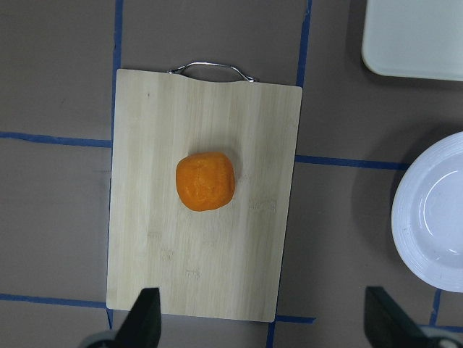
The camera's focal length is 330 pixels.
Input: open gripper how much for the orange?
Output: About 6.9 cm.
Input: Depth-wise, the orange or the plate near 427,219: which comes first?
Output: The orange is closest.
